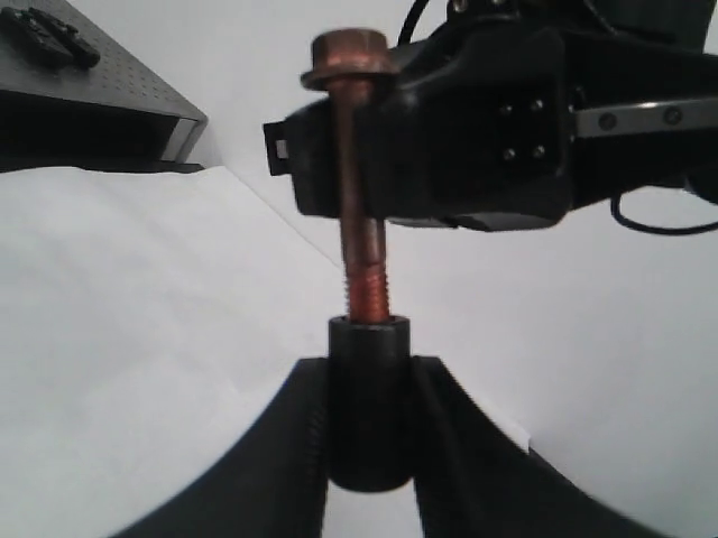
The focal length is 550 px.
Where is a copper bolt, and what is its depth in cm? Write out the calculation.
Location: (350, 58)
Endpoints: (344, 264), (349, 29)
Size in the image = sqrt((349 - 344)**2 + (264 - 29)**2) = 235 px
True size ~ 4.6 cm
Distance = focal length * true size / size in the image = 550 * 4.6 / 235 = 10.8 cm
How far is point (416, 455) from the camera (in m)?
0.104
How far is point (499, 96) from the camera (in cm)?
12.0
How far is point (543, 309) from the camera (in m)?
0.719
